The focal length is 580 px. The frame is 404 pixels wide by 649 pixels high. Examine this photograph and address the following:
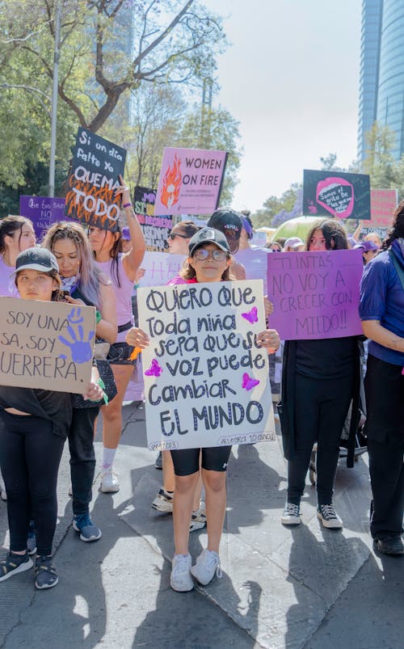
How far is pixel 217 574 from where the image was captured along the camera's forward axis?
10.1 feet

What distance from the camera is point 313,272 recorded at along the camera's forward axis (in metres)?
3.54

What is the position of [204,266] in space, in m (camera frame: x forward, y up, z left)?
(3.07, 0.31, -0.01)

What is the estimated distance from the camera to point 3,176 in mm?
20734

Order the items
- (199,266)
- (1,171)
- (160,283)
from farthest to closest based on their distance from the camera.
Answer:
(1,171) → (160,283) → (199,266)

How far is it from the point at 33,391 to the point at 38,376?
0.33ft

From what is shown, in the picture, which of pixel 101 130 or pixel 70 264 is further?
pixel 101 130

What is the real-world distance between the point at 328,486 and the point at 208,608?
127 cm

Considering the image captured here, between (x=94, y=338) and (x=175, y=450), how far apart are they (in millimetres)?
707

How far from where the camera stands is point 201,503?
398 centimetres

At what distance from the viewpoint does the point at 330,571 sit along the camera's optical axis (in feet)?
10.4

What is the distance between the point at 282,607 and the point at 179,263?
10.6ft

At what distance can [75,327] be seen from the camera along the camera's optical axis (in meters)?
2.90

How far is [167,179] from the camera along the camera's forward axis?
6.91 m

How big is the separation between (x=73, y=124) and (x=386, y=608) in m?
22.5

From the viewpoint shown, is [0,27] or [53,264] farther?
[0,27]

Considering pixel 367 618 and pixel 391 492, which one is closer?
pixel 367 618

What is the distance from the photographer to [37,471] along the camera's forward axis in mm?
2928

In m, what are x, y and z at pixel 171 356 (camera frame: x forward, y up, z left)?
(3.00, -0.16, 0.16)

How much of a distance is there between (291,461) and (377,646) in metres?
1.31

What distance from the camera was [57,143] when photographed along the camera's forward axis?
2275cm

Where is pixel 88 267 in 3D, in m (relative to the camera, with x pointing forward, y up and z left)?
(3.52, 0.34, 0.69)

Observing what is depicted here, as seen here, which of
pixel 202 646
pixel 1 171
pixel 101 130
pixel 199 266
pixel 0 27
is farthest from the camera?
pixel 101 130
